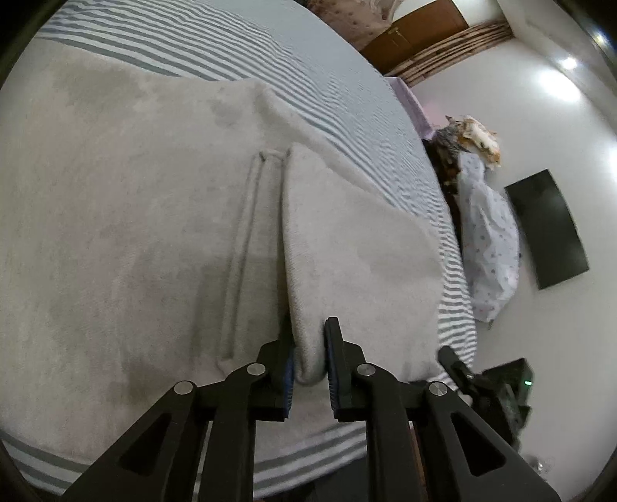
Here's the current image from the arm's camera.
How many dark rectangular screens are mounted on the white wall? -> One screen
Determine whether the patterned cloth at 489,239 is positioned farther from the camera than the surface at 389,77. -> no
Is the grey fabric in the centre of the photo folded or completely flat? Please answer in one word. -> Folded
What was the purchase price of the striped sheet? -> The photo cannot show its price.
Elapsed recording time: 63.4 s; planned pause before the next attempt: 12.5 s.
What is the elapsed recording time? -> 63.4 s
